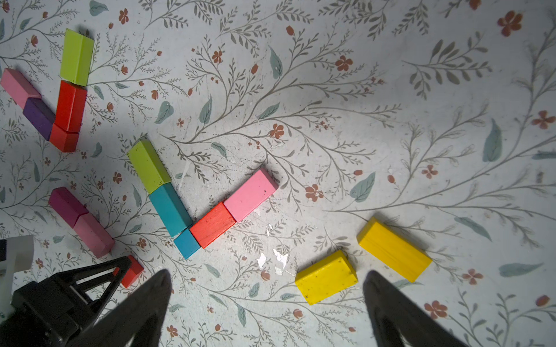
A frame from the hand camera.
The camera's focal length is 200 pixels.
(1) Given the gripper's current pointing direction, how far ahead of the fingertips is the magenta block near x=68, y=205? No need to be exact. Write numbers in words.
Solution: one hundred seventy-seven millimetres
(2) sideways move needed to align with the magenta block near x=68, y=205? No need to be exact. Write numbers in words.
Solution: three hundred eight millimetres to the left
